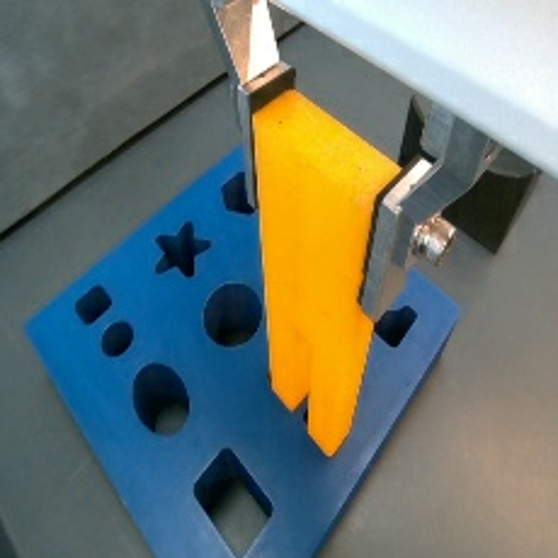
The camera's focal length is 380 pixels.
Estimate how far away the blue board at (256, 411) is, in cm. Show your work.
Real size ≈ 23.2 cm
Edge pixels: (74, 287), (359, 481)
Size in the image = sqrt((359 - 74)^2 + (481 - 287)^2) = 345 px
Depth = focal length * real size / size in the image = 380 * 23.2 / 345 = 25.6 cm
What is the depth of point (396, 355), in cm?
26.3
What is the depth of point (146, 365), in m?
0.259
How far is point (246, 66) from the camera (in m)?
0.132
